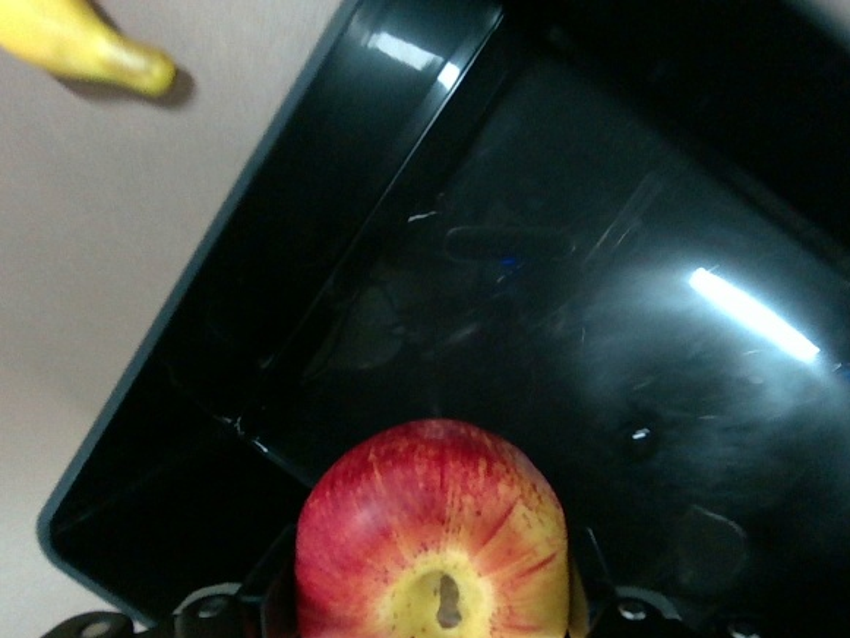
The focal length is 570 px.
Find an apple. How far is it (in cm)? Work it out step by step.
Pixel: (433, 542)
Endpoints: (296, 561), (566, 561)
Span in pixels = 566 - 296 = 270 px
Physical span ~ 6.5 cm
Depth = focal length * physical span / span in pixels = 570 * 6.5 / 270 = 13.7 cm
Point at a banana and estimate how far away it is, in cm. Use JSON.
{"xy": [56, 35], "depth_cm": 21.4}
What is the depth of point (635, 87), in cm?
21.7
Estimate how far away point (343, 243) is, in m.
0.24
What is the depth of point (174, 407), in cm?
19.0
